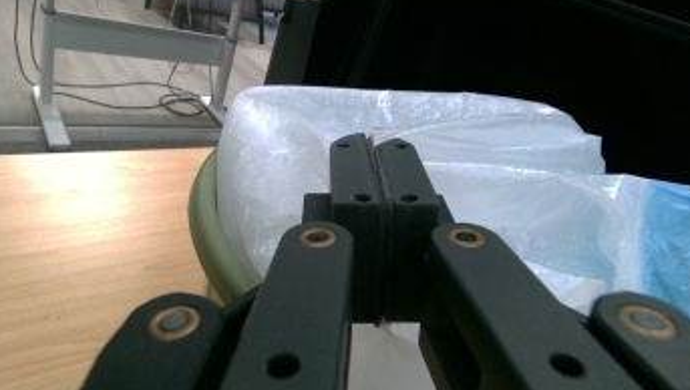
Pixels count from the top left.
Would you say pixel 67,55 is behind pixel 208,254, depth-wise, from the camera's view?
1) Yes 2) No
1) Yes
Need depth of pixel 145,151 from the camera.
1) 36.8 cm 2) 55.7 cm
2) 55.7 cm
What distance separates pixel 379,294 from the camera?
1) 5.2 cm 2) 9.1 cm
2) 9.1 cm
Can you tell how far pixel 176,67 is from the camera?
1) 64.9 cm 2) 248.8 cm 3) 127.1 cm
2) 248.8 cm
